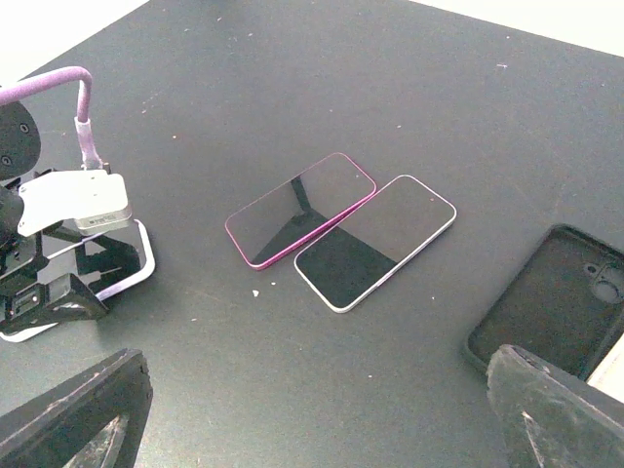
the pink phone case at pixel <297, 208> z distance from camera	37.9 cm.
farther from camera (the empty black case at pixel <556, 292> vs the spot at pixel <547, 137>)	The spot at pixel <547, 137>.
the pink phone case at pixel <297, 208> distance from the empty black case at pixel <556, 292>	23.3 cm.
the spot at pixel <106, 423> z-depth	7.8 cm.
